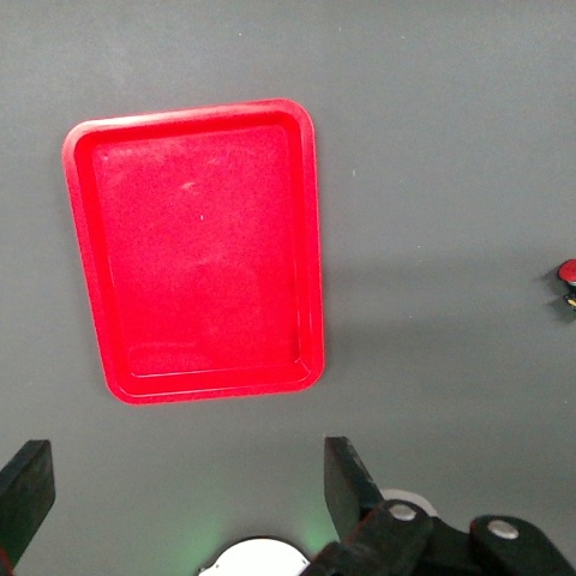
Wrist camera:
- Is the red tray at (196, 201) less than 900 mm away from the gripper tips or not?
- Yes
